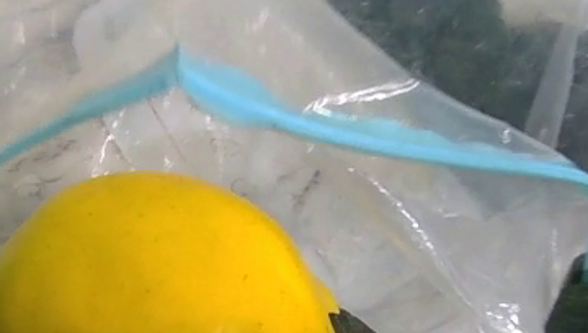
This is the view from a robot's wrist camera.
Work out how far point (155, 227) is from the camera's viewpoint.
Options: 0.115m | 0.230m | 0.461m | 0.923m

0.115m

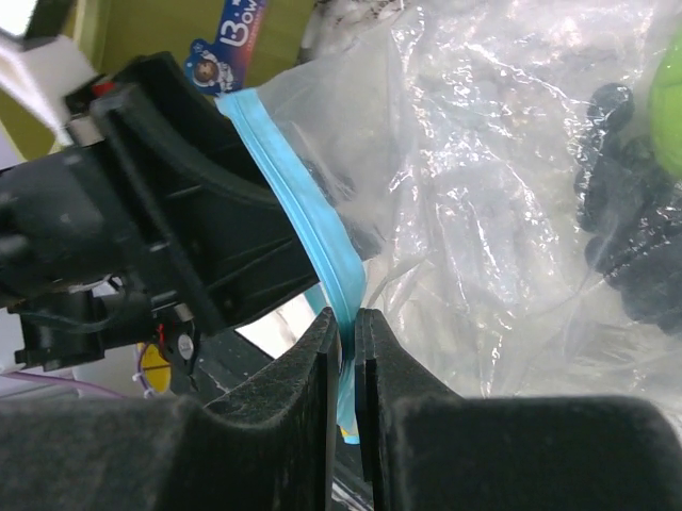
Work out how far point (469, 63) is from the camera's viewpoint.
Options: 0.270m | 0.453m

0.270m

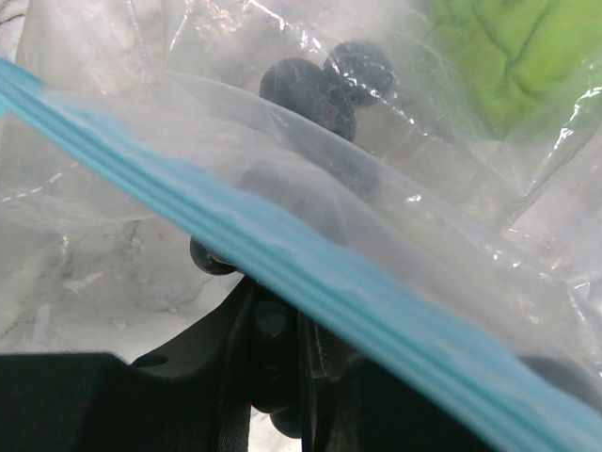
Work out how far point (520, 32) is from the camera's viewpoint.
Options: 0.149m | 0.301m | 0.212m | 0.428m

0.149m

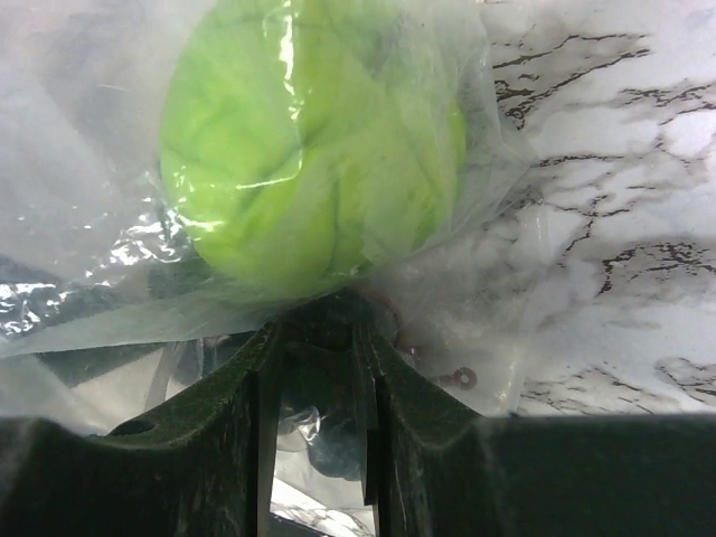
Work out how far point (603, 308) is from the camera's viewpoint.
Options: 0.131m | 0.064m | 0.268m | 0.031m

0.131m

